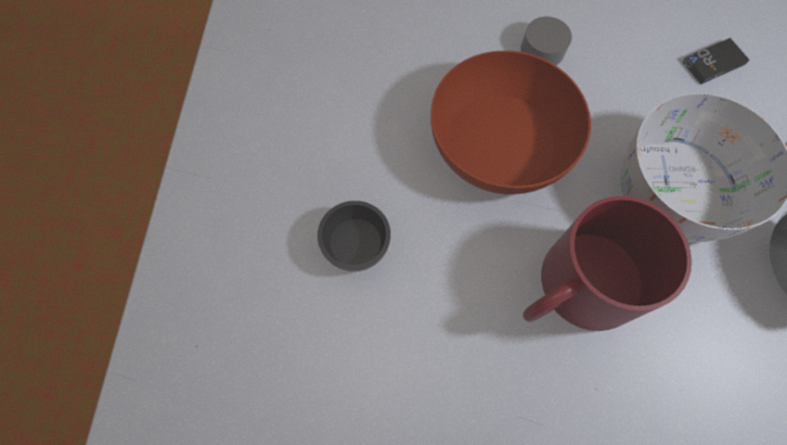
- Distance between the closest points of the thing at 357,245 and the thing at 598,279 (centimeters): 11.3 cm
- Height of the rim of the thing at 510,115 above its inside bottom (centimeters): 4.0 cm
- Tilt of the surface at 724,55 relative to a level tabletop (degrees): 0°
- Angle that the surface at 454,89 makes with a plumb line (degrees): 24°
